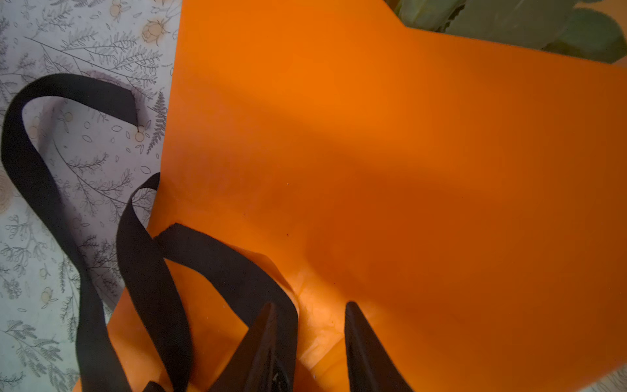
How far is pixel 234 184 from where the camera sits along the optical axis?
0.452 ft

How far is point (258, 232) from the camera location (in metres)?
0.139

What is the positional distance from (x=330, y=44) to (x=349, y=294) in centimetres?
12.3

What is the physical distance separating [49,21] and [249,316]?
1.030 ft

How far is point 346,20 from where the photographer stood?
0.335 ft

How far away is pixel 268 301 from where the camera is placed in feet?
0.447

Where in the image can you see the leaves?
(529, 24)

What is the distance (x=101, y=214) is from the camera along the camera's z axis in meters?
0.191

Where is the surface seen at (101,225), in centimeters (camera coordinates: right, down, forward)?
(-18.1, 2.8, 19.1)

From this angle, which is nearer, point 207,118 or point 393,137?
point 393,137

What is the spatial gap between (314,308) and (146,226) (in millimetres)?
153

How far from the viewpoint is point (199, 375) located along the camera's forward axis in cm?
15.0

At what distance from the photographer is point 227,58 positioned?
12.8 cm

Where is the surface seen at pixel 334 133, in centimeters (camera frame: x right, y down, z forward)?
(1.2, -2.7, 10.9)

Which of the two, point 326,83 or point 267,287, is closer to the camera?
point 326,83

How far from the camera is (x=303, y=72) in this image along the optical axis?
0.112 metres

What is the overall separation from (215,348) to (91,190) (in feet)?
0.553

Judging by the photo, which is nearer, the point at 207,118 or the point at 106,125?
the point at 207,118
